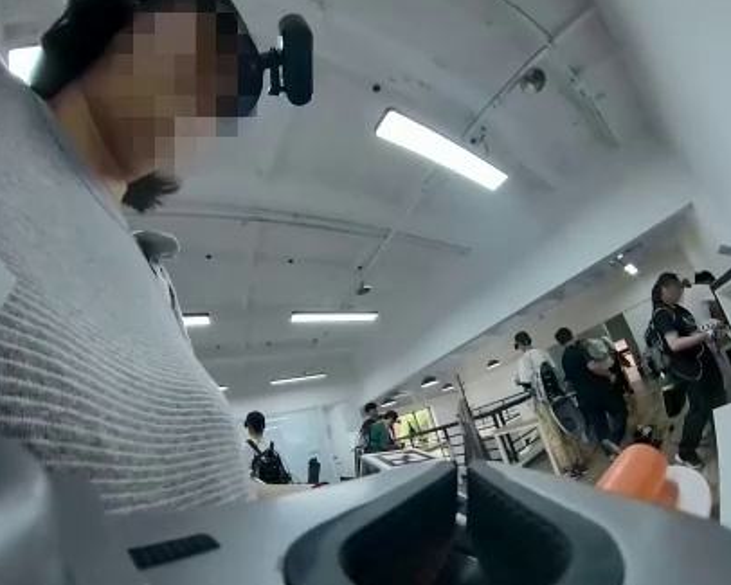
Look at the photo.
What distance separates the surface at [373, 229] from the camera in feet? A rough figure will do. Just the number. 11
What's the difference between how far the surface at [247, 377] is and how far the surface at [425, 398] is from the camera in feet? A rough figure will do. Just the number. 4
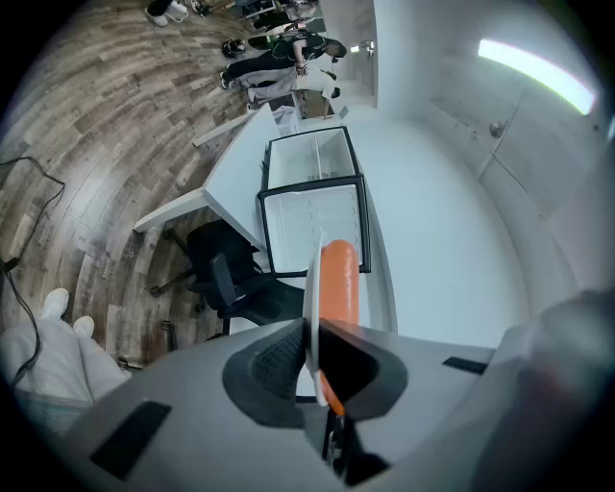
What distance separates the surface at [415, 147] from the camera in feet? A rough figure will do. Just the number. 5
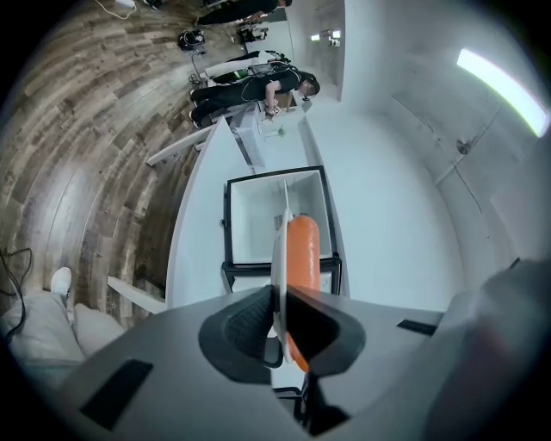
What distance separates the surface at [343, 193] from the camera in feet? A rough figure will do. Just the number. 4
